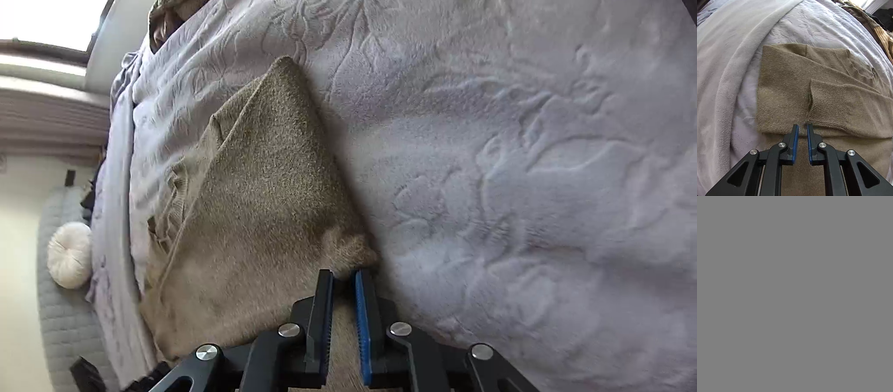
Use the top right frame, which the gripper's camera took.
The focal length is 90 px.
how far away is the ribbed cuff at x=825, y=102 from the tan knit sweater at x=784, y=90 0.069 m
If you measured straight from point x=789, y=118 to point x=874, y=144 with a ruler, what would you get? 0.219 m
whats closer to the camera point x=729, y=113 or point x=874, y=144 Point x=729, y=113
